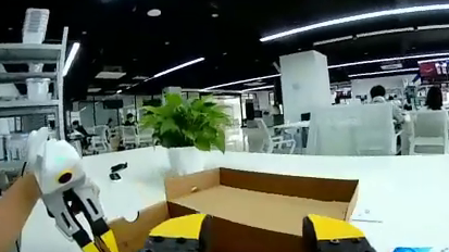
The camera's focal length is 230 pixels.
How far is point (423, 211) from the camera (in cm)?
34.2
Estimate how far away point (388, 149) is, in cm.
90.7
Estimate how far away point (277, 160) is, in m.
1.033
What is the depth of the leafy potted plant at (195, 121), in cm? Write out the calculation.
Physical size ≈ 26.2 cm
Opposite edges: (163, 145), (218, 106)
Size in pixels = √((218 − 163)² + (145 − 106)²) = 67 px
Distance from the camera = focal length × physical size ÷ size in pixels = 230 × 26.2 ÷ 67 = 89.9 cm
